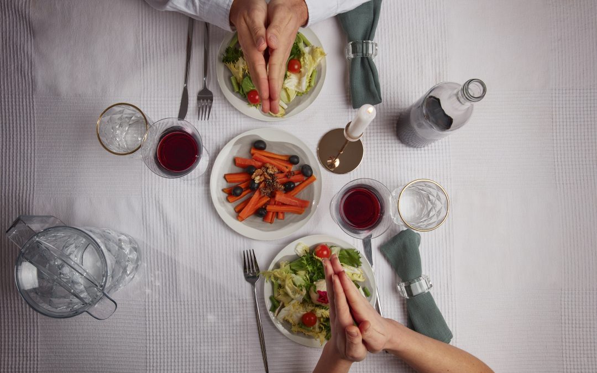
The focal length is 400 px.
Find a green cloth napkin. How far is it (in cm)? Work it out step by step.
Pixel: (412, 271)
Opposite edges: (396, 235), (438, 340)
Apparent size = √((438 - 396)² + (340 - 235)²) = 113 px
Actual size ≈ 19.4 cm
Distance from the camera = focal length × actual size / apparent size = 400 × 19.4 / 113 = 68.7 cm
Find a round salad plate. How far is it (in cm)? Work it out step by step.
Pixel: (293, 256)
Opposite edges: (274, 324), (348, 243)
Apparent size = √((348 - 274)² + (324 - 243)²) = 110 px
Actual size ≈ 18.6 cm
Distance from the camera = focal length × actual size / apparent size = 400 × 18.6 / 110 = 67.6 cm
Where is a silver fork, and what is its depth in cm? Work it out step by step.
Pixel: (253, 279)
Opposite edges: (247, 251), (267, 372)
Apparent size = √((267 - 247)² + (372 - 251)²) = 123 px
Actual size ≈ 21.3 cm
Distance from the camera = focal length × actual size / apparent size = 400 × 21.3 / 123 = 69.3 cm
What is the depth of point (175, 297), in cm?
69.5
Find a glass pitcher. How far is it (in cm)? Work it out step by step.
Pixel: (70, 266)
Opposite edges: (19, 255), (131, 279)
Apparent size = √((131 - 19)² + (279 - 255)²) = 115 px
Actual size ≈ 17.7 cm
Distance from the camera = focal length × actual size / apparent size = 400 × 17.7 / 115 = 61.6 cm
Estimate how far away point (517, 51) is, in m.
0.72
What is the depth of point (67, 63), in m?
0.70
